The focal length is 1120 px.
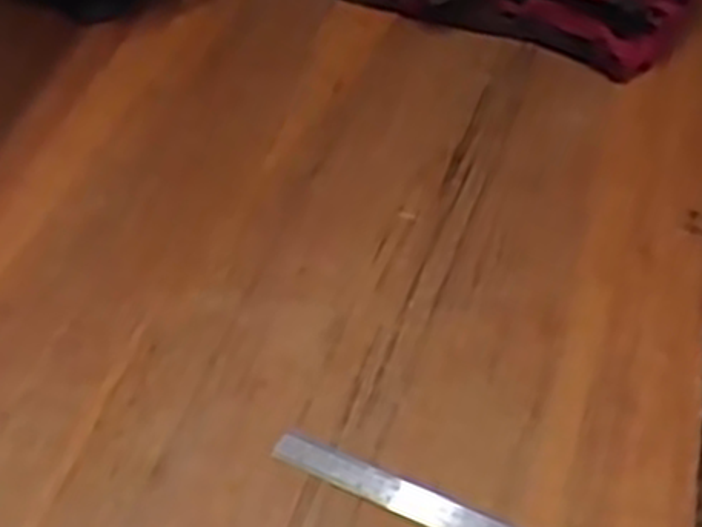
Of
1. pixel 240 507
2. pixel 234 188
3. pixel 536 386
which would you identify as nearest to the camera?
pixel 240 507

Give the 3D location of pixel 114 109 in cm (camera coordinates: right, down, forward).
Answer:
(-23.5, -15.3, 113.4)

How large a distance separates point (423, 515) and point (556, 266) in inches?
12.34

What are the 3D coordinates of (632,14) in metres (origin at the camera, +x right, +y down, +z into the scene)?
(0.300, -0.265, 1.200)

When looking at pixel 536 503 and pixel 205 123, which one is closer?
pixel 536 503

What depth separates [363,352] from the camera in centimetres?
95.0

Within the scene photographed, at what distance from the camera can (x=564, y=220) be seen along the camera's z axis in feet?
3.681

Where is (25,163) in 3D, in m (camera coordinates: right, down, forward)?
(-0.312, -0.095, 1.092)

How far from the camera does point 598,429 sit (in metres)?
0.920

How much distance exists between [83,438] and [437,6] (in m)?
0.642

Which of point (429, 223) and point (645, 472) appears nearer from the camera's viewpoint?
point (645, 472)

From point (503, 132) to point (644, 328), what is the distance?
30.0cm

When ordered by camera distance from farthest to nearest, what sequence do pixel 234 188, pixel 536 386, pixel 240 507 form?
pixel 234 188 → pixel 536 386 → pixel 240 507

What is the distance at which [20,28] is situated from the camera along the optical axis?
1.232m

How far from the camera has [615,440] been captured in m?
0.910

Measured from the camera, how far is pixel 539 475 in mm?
895

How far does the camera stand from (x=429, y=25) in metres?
1.267

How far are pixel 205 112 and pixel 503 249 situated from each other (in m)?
0.333

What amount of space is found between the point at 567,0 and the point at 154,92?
45.3 centimetres

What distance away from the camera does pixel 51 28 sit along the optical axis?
4.030 ft

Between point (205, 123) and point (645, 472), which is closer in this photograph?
point (645, 472)

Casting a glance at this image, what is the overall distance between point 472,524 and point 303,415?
0.528 ft

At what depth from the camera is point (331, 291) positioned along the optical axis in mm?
1001
